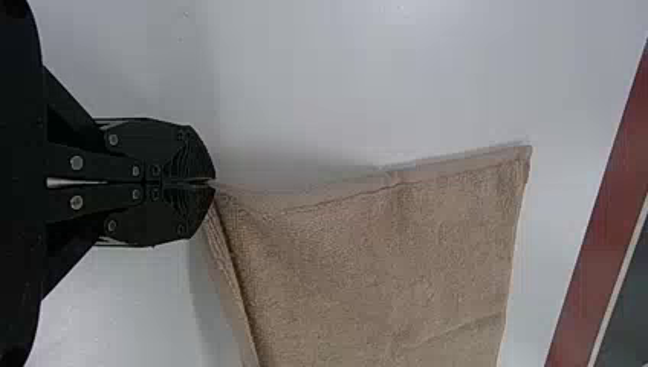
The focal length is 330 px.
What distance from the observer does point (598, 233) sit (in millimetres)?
2133

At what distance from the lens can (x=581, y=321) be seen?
2.44m

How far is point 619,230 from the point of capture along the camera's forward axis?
2.25 meters

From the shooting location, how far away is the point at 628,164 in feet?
6.67

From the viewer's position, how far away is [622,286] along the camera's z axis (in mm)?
2552

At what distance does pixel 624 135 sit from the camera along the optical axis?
75.16 inches

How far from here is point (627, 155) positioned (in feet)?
6.52

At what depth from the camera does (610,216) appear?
2.13 m
